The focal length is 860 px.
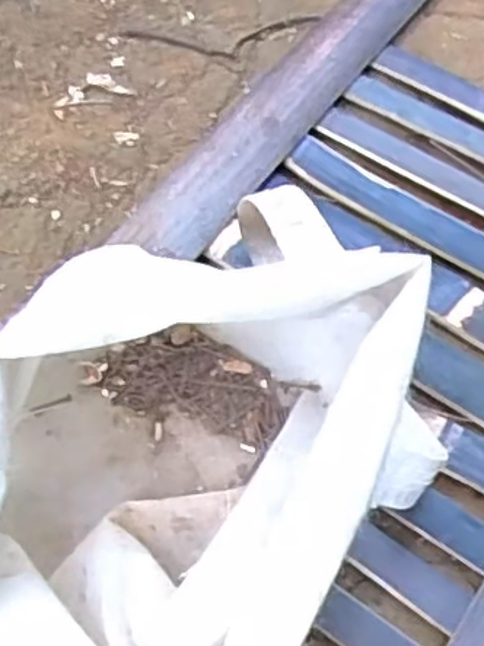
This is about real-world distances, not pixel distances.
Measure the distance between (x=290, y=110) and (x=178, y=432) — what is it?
0.788ft

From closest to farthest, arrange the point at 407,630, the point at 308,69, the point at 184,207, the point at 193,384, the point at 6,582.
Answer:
1. the point at 6,582
2. the point at 407,630
3. the point at 193,384
4. the point at 184,207
5. the point at 308,69

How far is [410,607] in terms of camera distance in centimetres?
43.1

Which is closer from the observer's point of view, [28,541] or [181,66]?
[28,541]

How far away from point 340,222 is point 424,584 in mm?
232

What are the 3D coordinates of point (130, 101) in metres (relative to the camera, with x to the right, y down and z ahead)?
(-0.079, -0.156, 0.610)

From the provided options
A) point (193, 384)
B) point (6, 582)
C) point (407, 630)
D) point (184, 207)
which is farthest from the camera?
point (184, 207)

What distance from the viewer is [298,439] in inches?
17.02

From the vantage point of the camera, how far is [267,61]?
2.050ft

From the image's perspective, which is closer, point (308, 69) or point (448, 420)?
point (448, 420)

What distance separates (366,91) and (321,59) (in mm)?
39

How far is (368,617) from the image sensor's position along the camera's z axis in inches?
16.90

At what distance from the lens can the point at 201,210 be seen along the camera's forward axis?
533 millimetres

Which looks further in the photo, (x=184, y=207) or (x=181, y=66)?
(x=181, y=66)

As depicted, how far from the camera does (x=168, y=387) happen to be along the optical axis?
47.8 cm

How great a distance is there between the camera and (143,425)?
46.6 centimetres

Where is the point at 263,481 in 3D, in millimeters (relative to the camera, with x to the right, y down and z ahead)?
(10, 76, 407)

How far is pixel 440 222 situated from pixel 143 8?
28.1cm

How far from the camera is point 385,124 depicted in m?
0.59

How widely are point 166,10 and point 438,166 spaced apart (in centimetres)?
23.7

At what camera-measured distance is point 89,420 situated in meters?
0.46

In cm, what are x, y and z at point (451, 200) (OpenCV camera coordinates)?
(13.7, -8.0, 56.9)

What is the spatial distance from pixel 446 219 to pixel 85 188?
238 mm
